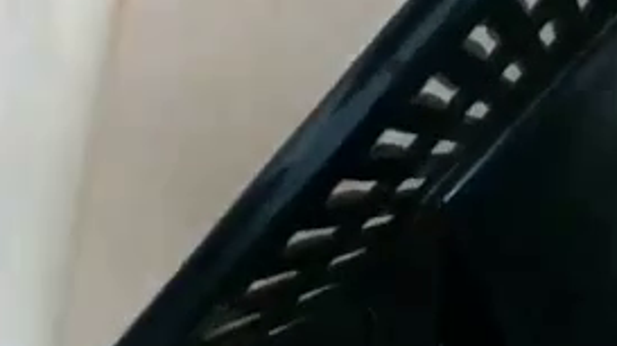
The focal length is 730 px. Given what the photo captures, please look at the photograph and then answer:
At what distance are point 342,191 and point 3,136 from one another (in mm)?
78

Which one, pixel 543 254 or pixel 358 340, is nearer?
pixel 358 340

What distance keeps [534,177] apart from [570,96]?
0.013m

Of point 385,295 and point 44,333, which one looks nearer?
point 385,295

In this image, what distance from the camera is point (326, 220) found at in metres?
0.082

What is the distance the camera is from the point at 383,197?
0.300ft

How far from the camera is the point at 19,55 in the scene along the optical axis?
13.0 cm

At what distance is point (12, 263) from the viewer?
13.4 cm

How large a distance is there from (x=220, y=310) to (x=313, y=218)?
0.013 metres

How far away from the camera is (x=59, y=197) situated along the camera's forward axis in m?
0.130

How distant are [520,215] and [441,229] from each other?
0.022 m

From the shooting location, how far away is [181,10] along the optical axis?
4.78 inches

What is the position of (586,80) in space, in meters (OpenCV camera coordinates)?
(0.042, -0.014, 0.106)

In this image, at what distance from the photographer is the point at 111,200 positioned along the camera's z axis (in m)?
0.128

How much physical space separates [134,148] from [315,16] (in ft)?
0.125

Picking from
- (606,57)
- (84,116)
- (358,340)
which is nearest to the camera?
(358,340)

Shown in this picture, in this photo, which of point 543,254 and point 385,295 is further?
point 543,254

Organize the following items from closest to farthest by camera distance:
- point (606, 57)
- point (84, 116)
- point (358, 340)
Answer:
point (358, 340) → point (606, 57) → point (84, 116)

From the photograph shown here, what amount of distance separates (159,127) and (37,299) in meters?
0.038

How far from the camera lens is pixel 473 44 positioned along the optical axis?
7.5 centimetres

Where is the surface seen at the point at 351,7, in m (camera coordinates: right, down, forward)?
(0.007, -0.026, 0.114)

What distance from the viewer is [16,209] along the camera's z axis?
0.436 ft

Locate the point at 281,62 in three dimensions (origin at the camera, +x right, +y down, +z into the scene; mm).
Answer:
(-4, -18, 118)
